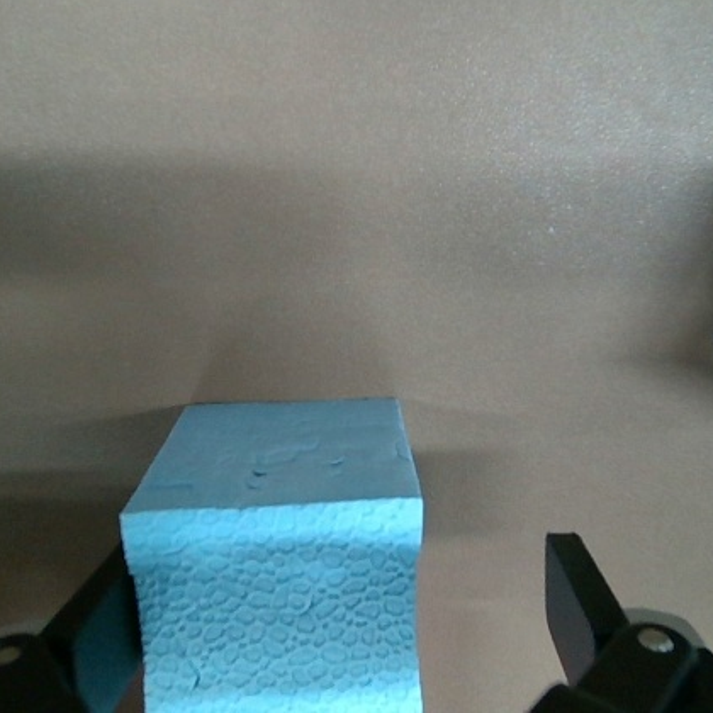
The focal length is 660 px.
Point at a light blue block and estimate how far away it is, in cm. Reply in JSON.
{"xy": [274, 518], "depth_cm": 12.8}
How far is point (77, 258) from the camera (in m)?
0.174
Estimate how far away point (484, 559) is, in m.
0.202
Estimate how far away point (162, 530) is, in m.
0.127
